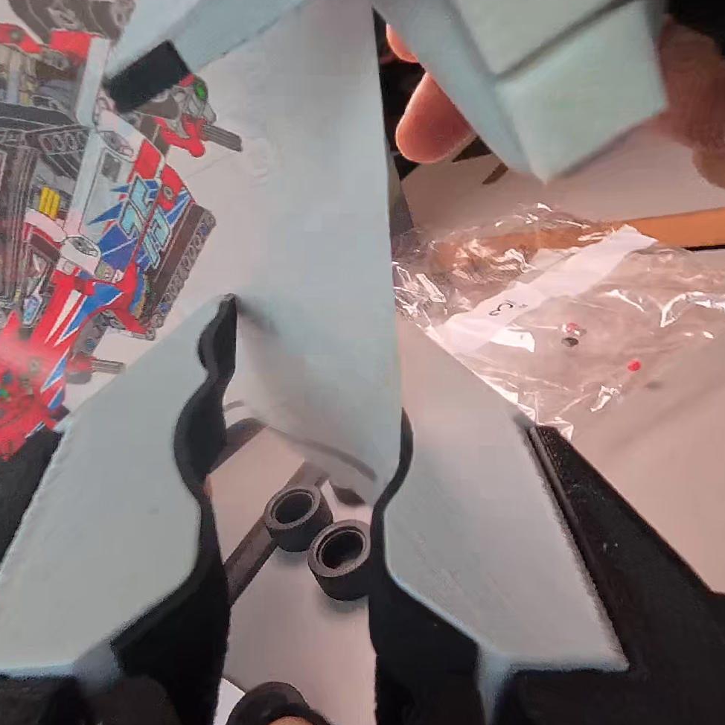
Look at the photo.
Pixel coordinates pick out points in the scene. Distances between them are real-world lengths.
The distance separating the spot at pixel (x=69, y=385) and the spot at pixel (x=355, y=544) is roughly 23.4 cm.
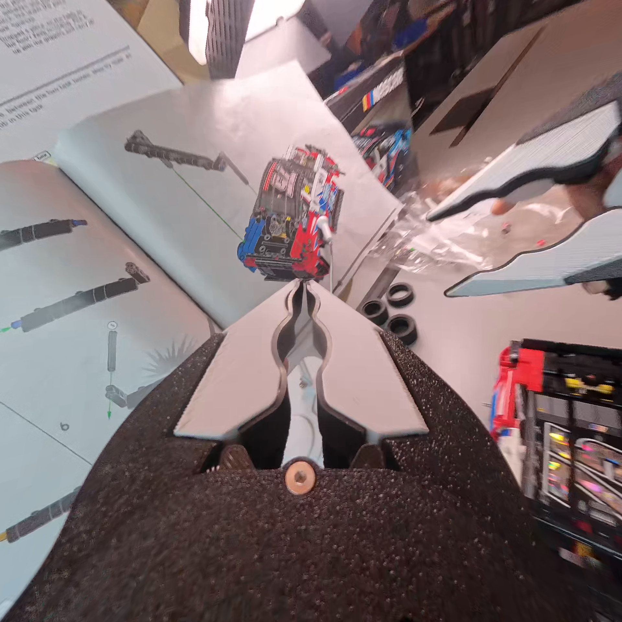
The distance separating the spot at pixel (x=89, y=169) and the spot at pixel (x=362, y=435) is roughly 20.6 cm.
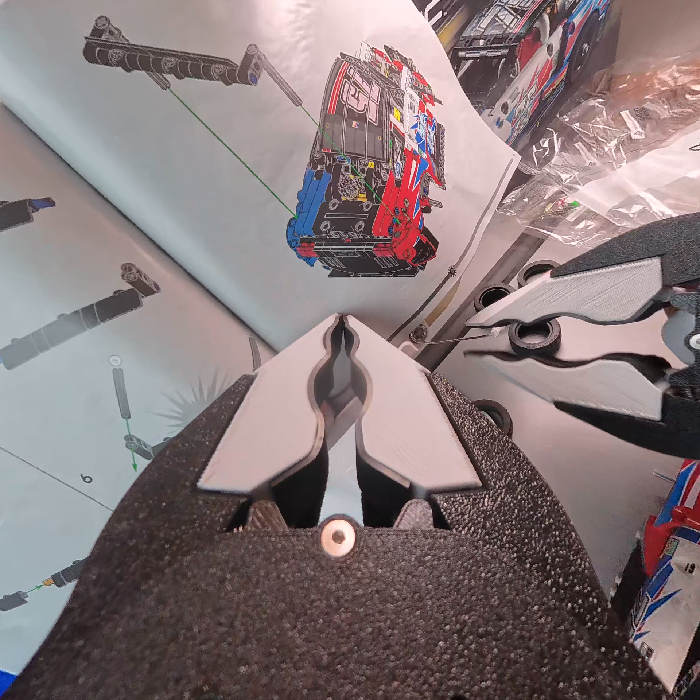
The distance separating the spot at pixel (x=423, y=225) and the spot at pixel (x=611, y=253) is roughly 8.4 cm.
